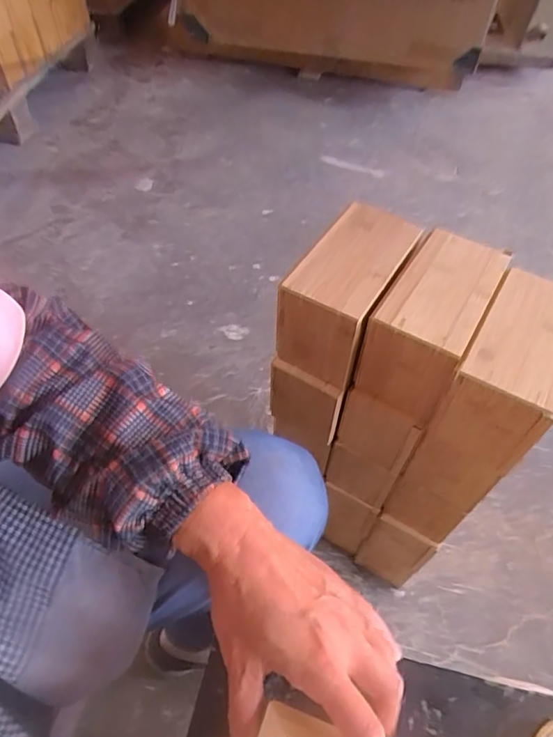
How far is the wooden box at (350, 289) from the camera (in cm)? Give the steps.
Edge pixels: (380, 208), (299, 369)
Real size ≈ 17.8 cm
Size in pixels = √((380 - 299)² + (369 - 208)²) = 180 px
Focal length ≈ 500 px
Depth = focal length × real size / size in pixels = 500 × 17.8 / 180 = 49.4 cm
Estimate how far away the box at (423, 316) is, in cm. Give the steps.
Edge pixels: (465, 238), (383, 402)
Real size ≈ 17.5 cm
Size in pixels = √((465 - 383)² + (402 - 238)²) = 183 px
Depth = focal length × real size / size in pixels = 500 × 17.5 / 183 = 47.8 cm
